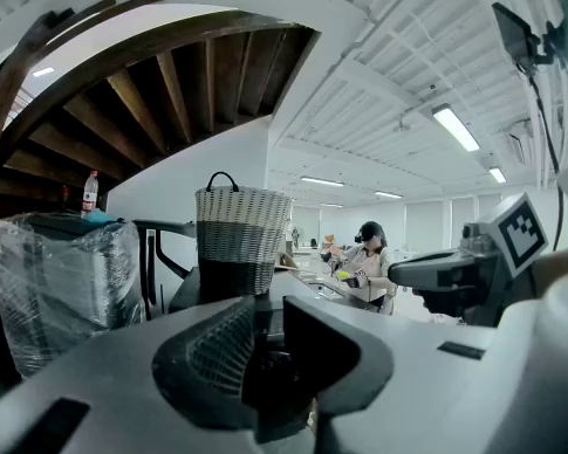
Please tell me the depth of the spot at column 360, row 53 as seen from the camera. [meters] Roughly is fine. Tell me briefly.
The spot at column 360, row 53 sits 1.1 metres from the camera.
Depth reading at the spot at column 233, row 69 (meters)? Roughly is fine. Tell me briefly.
The distance between the lens and the spot at column 233, row 69 is 1.0 metres.
Check whether the spot at column 180, row 275 lies at a greater depth than the spot at column 350, row 148. (yes/no)
no
For this image, determine the depth of the spot at column 113, row 275. [meters] Roughly is fine. Tell me briefly.
From the viewpoint of this photo, the spot at column 113, row 275 is 0.5 metres away.
